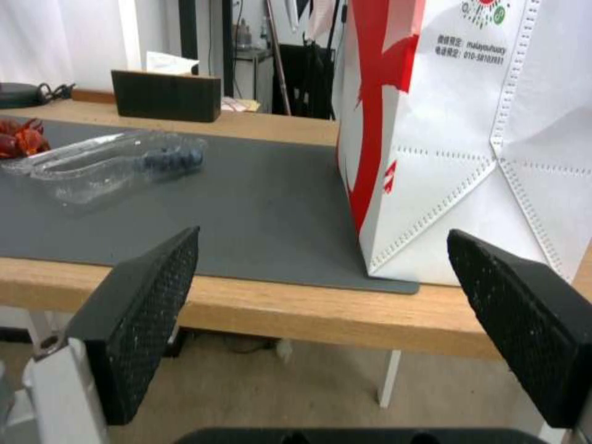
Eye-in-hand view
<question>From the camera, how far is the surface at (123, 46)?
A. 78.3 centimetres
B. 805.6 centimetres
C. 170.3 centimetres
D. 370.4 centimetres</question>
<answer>A. 78.3 centimetres</answer>
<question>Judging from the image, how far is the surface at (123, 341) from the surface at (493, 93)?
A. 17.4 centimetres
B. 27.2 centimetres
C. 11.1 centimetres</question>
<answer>B. 27.2 centimetres</answer>
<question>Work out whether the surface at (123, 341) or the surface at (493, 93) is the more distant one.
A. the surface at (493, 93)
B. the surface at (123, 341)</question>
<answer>A. the surface at (493, 93)</answer>
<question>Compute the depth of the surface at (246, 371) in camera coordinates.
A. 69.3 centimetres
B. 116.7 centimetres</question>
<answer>B. 116.7 centimetres</answer>
